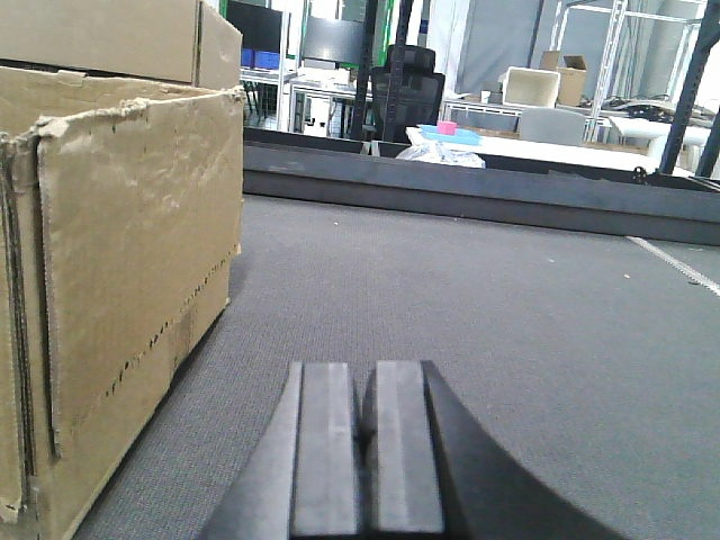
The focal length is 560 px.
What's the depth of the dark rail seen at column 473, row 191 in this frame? 88 centimetres.
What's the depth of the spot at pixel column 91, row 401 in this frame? 25 centimetres.
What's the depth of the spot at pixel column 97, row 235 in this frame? 23 centimetres.
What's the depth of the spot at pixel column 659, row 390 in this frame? 46 centimetres.
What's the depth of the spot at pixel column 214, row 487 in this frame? 30 centimetres.
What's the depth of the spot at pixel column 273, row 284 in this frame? 58 centimetres.
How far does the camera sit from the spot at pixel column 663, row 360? 51 centimetres.
